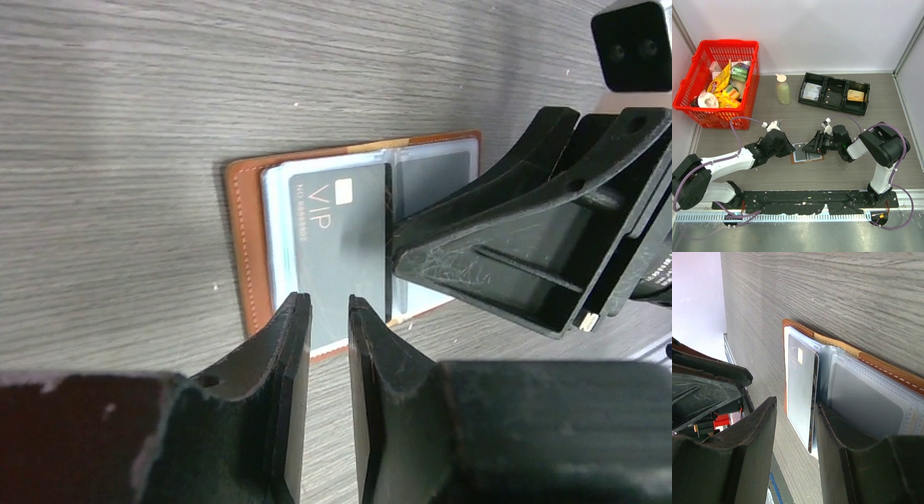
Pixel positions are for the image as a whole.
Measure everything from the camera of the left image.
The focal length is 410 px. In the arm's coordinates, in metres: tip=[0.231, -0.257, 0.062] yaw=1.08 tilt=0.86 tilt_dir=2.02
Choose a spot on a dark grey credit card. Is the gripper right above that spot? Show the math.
Dark grey credit card: at (338, 236)
Where the gripper would land: (278, 279)
Gap right in the picture ≈ 0.031 m
Gap up in the picture ≈ 0.016 m
Picture right, in the arm's axes = (cos(yaw), sin(yaw)) = (cos(1.08), sin(1.08)) = (0.471, 0.882)
Picture up, in the arm's axes = (-sin(yaw), cos(yaw)) = (-0.882, 0.471)
Move = gap right * picture right + gap up * picture up = 0.031 * (0.471, 0.882) + 0.016 * (-0.882, 0.471) = (0.000, 0.035) m
New position = tip + move = (0.231, -0.257) + (0.000, 0.035) = (0.231, -0.222) m
Distance to move = sqrt(0.000^2 + 0.035^2) = 0.035 m
Lined up (within 0.02 m)? 0.035 >= 0.02, so no
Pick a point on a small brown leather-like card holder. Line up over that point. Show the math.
Small brown leather-like card holder: at (244, 252)
Where the gripper would land: (278, 279)
Gap right in the picture ≈ -0.013 m
Gap up in the picture ≈ 0.014 m
Picture right, in the arm's axes = (cos(yaw), sin(yaw)) = (cos(1.08), sin(1.08)) = (0.471, 0.882)
Picture up, in the arm's axes = (-sin(yaw), cos(yaw)) = (-0.882, 0.471)
Move = gap right * picture right + gap up * picture up = -0.013 * (0.471, 0.882) + 0.014 * (-0.882, 0.471) = (-0.018, -0.005) m
New position = tip + move = (0.231, -0.257) + (-0.018, -0.005) = (0.213, -0.262) m
Distance to move = sqrt((-0.018)^2 + (-0.005)^2) = 0.019 m
Lined up before the move (within 0.02 m)? 0.019 < 0.02, so yes
